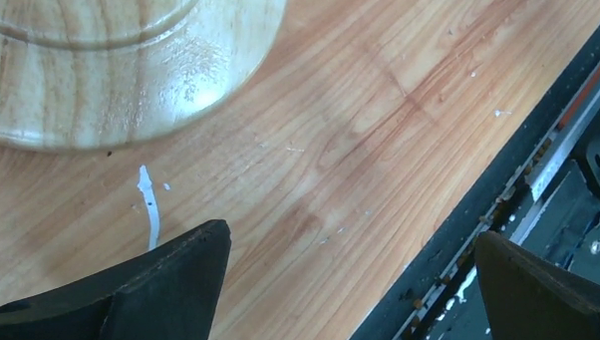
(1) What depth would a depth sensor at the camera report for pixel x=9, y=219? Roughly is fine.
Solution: 0.16 m
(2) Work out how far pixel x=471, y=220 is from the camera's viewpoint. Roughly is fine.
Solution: 0.26 m
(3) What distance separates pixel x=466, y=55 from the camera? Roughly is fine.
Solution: 0.24 m
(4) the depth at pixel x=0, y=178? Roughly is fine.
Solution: 0.15 m
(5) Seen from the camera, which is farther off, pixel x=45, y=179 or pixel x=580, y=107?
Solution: Pixel x=580, y=107
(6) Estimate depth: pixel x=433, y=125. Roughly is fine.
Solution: 0.23 m
